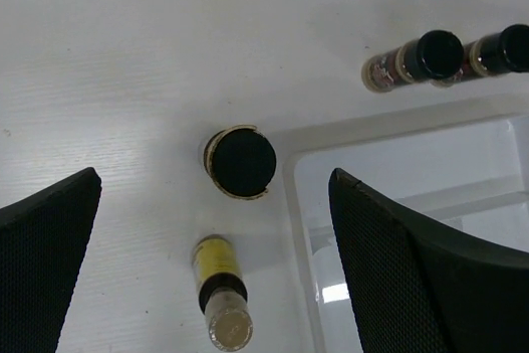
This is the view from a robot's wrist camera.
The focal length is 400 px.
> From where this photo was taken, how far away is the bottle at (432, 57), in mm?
313 mm
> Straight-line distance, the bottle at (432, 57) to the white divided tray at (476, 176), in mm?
187 mm
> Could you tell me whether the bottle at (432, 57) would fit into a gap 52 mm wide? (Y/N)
Y
